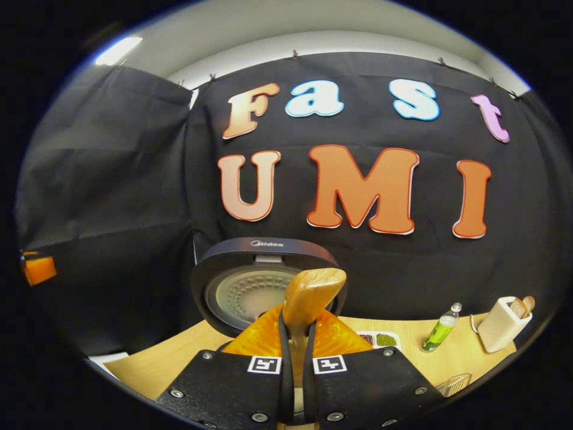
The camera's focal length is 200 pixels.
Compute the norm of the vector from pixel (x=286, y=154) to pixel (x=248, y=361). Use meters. About 0.698m
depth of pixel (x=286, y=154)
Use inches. About 26.6in
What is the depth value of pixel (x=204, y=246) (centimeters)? About 97.8cm
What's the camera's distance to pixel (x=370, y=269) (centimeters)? About 59.1cm
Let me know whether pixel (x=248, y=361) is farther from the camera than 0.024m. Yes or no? Yes
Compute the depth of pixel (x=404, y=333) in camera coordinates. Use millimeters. About 438mm
